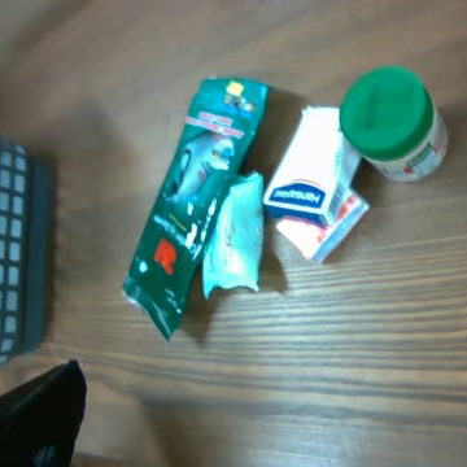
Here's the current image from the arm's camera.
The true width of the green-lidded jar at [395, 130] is 6.2 cm.
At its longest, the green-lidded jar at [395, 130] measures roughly 9.4 cm.
